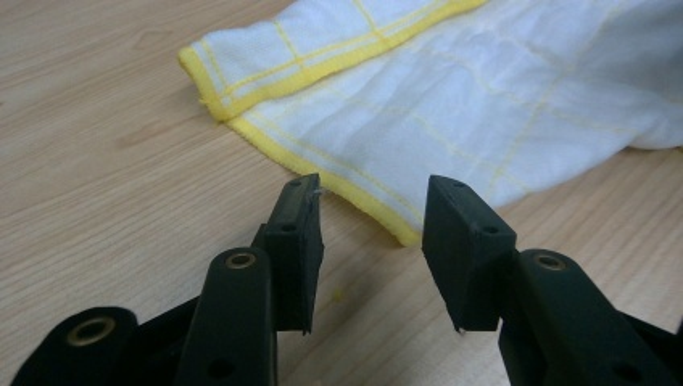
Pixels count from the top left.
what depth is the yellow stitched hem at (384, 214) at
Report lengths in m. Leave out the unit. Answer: 0.128
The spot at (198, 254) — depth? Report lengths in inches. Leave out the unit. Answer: 5.2
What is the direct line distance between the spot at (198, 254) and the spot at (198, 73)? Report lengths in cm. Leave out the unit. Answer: 7.7
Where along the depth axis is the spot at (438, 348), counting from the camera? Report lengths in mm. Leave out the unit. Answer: 118
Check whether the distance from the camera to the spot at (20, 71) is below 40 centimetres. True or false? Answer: True
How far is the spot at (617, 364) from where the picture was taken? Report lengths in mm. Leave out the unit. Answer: 48
